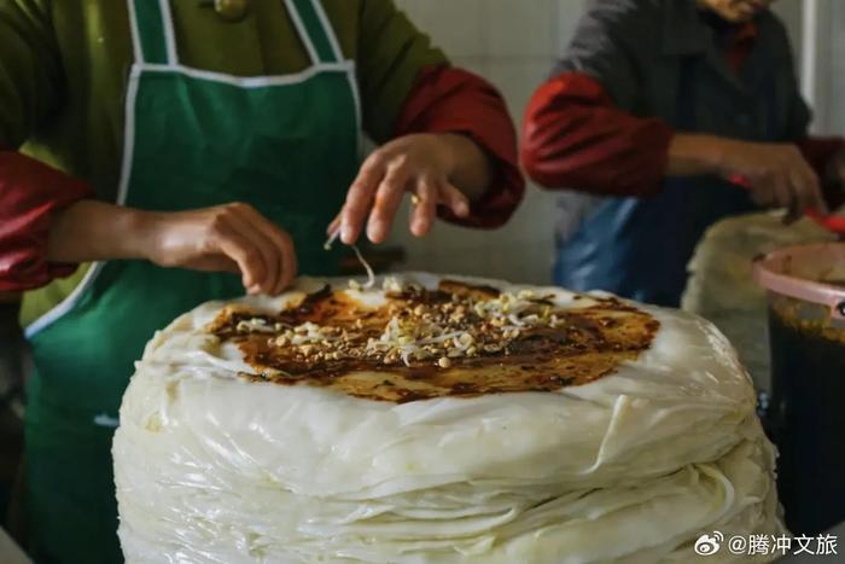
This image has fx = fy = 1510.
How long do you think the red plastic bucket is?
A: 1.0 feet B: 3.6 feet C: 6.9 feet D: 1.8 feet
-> A
